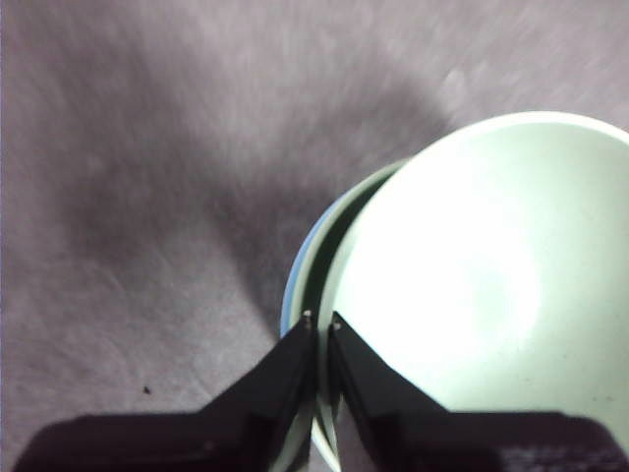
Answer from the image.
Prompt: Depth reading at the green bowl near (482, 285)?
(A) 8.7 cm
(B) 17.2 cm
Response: (B)

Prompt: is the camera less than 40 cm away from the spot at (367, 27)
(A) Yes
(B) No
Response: (A)

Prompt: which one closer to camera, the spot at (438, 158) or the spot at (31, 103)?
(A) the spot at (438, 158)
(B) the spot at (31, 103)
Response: (A)

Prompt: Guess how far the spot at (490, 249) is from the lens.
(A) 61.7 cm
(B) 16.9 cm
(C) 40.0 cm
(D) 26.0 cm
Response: (B)

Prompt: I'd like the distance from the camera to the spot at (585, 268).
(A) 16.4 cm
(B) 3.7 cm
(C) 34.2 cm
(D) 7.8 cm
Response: (A)

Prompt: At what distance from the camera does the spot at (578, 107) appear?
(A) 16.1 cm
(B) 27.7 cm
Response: (B)

